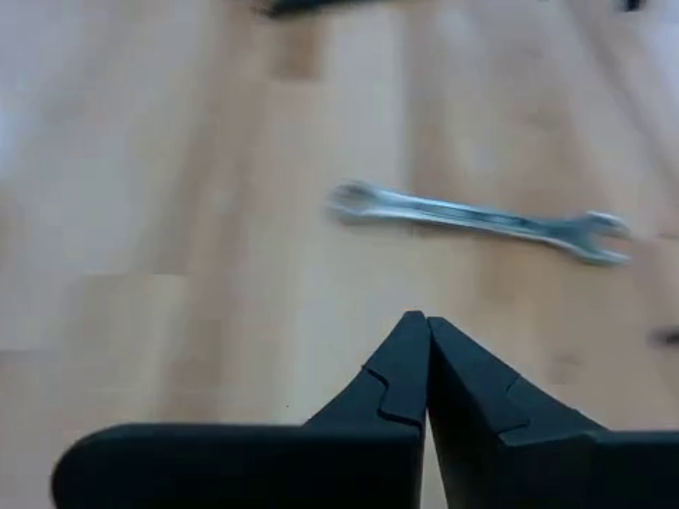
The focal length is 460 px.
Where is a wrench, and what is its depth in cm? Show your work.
Pixel: (478, 219)
Edges: (335, 191), (599, 238)
Size in the image = √((599 - 335)² + (238 - 191)²) = 268 px
Actual size ≈ 11.5 cm
Distance = focal length · actual size / size in the image = 460 · 11.5 / 268 = 19.7 cm
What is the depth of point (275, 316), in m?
0.175
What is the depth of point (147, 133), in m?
0.234
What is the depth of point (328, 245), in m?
0.192
